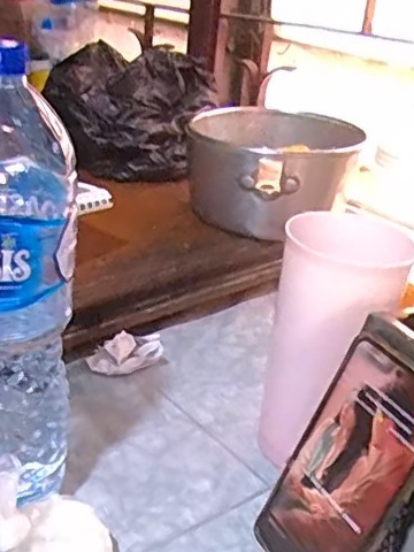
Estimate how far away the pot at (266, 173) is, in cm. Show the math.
Edge pixels: (187, 138), (367, 138)
Physical size ≈ 19.9 cm
Apparent size = 367 - 187 = 180 px
Focal length ≈ 650 px
Depth = focal length · physical size / apparent size = 650 · 19.9 / 180 = 71.9 cm
